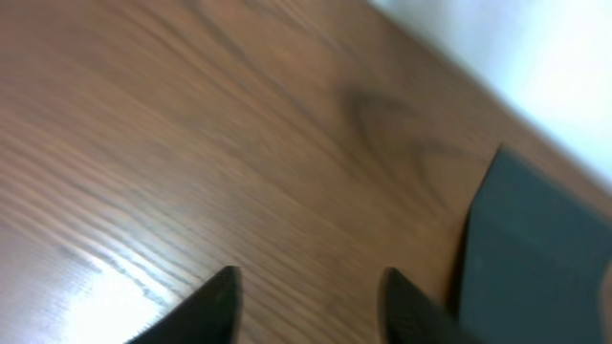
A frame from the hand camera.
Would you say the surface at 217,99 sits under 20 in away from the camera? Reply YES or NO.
YES
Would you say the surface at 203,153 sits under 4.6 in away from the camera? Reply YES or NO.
NO
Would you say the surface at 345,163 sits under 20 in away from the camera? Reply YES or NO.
YES
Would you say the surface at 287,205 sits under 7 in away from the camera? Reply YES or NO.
NO
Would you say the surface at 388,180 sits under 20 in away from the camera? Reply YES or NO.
YES
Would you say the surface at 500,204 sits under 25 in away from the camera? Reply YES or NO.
YES
